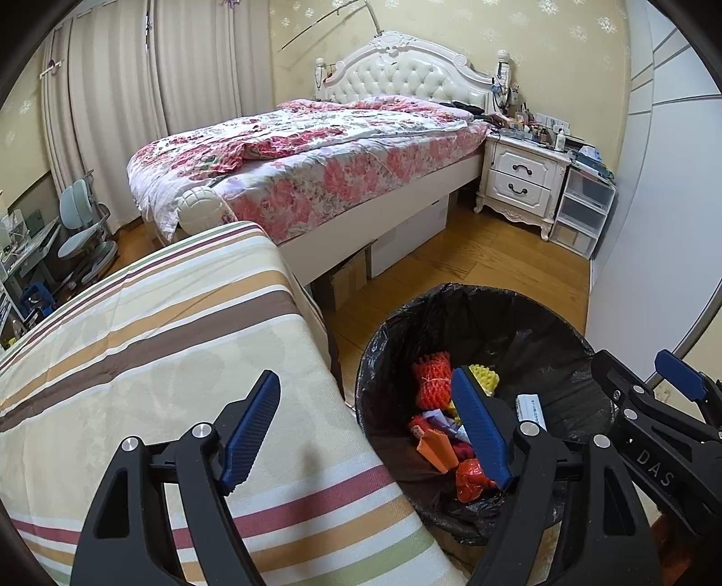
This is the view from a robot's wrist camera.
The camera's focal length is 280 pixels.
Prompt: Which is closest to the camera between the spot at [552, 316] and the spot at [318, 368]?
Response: spot at [318, 368]

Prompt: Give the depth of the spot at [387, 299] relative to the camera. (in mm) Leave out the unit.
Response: 1111

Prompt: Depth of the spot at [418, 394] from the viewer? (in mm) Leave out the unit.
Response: 310

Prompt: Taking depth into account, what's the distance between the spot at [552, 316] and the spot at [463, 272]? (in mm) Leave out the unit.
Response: 995

